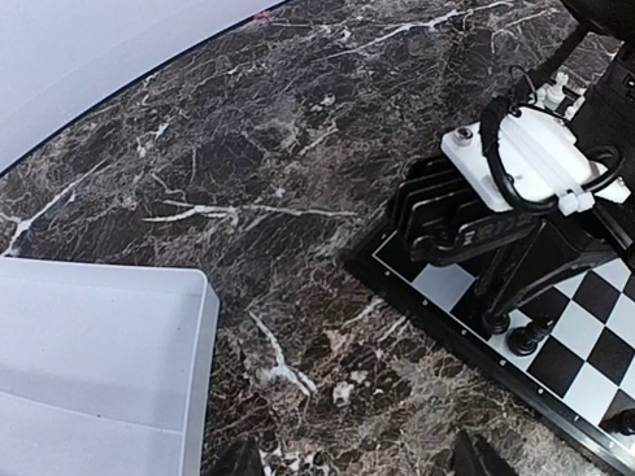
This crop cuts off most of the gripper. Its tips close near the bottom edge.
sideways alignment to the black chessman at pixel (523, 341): right by 10.5cm
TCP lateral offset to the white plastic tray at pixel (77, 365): left by 19.8cm
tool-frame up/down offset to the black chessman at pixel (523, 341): down by 8.3cm
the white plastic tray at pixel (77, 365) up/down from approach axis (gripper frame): down by 11.6cm
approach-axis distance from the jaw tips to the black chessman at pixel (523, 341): 14.1cm
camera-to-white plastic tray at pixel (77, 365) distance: 27.0cm
